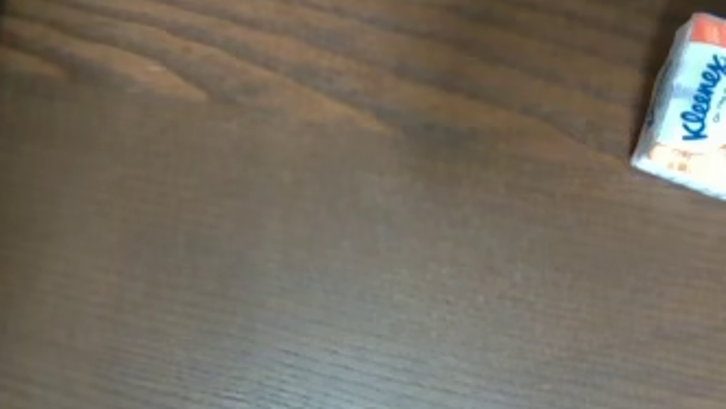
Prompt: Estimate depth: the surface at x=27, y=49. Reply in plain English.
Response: Roughly 29.6 cm from the viewpoint.

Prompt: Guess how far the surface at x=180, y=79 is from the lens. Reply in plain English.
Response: 28.7 cm, roughly.

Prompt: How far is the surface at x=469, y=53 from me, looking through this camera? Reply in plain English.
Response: 27.2 cm from the camera.

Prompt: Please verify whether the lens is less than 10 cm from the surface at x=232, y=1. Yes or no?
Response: No

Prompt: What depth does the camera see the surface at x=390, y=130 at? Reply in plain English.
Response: The camera is 27.5 cm from the surface at x=390, y=130.

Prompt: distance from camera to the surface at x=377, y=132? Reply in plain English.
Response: It's 27.5 cm away.

